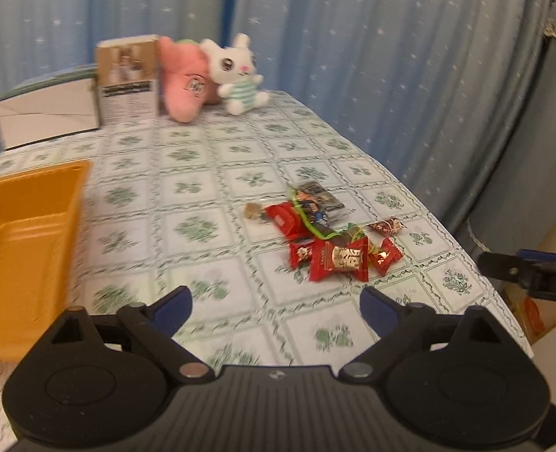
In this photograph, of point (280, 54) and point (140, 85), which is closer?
point (140, 85)

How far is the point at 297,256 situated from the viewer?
312 millimetres

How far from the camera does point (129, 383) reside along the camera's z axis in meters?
0.051

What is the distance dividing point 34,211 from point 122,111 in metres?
0.323

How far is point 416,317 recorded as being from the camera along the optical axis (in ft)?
0.274

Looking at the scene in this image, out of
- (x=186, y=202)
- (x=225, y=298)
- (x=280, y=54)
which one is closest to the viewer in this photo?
(x=225, y=298)

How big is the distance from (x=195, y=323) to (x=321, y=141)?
1.447 ft

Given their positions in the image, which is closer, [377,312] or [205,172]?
[377,312]

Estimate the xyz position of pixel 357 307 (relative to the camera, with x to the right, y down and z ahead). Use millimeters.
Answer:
(86, 89, 287)

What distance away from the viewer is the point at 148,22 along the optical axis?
618mm

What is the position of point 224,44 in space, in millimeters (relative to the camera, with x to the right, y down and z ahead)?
(-153, -520, 676)

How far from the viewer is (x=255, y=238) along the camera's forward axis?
34.1 centimetres

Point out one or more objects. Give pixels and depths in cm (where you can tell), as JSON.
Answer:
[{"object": "empty orange tray", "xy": [23, 243]}, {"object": "floral tablecloth", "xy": [208, 193], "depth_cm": 39.0}]

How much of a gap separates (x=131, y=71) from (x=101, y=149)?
18.4cm

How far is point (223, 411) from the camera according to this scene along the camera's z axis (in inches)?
1.87

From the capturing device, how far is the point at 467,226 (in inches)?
44.55

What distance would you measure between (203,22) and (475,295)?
853mm

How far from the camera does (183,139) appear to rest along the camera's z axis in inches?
19.20
